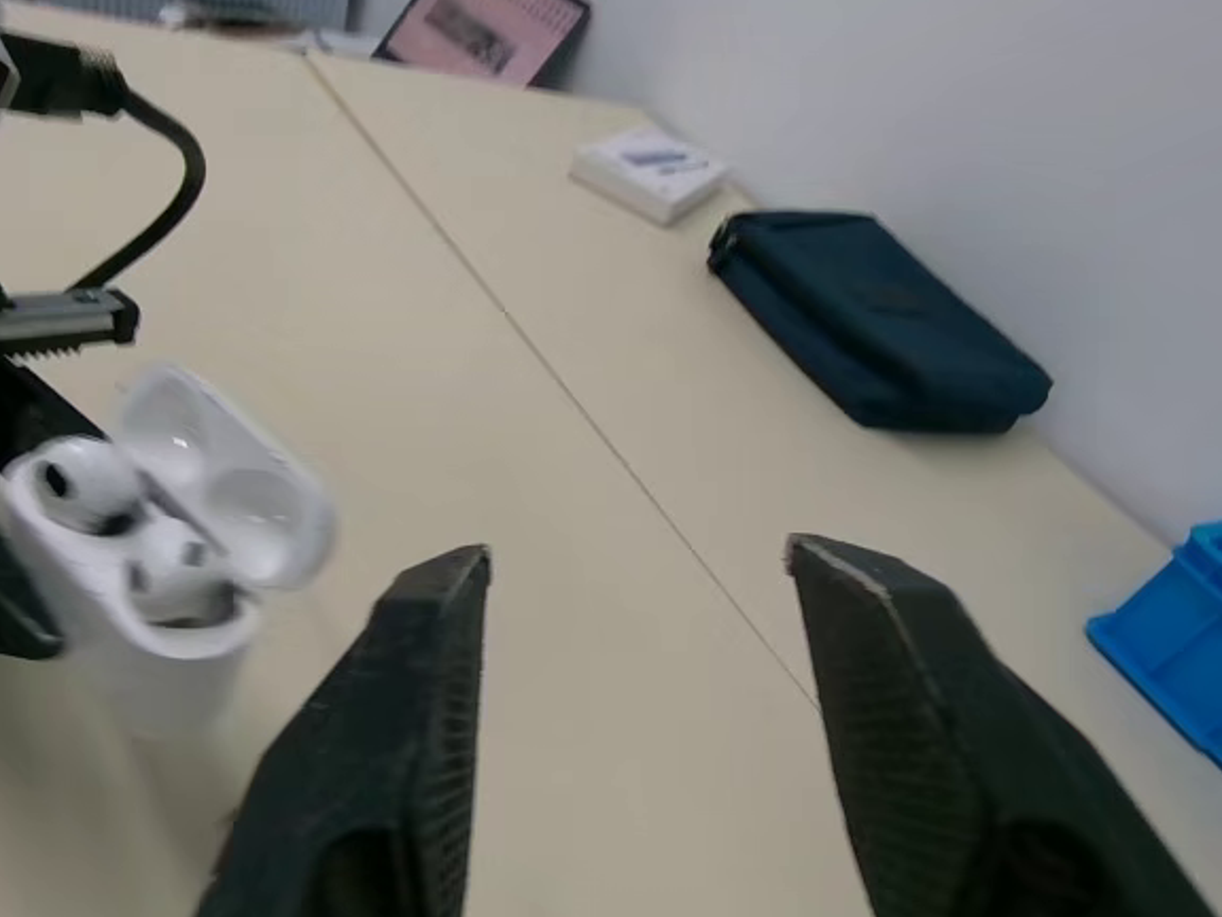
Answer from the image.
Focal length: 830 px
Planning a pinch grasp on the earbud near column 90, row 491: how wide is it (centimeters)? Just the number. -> 1.7
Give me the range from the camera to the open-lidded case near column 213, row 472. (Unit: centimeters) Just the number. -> 13.5
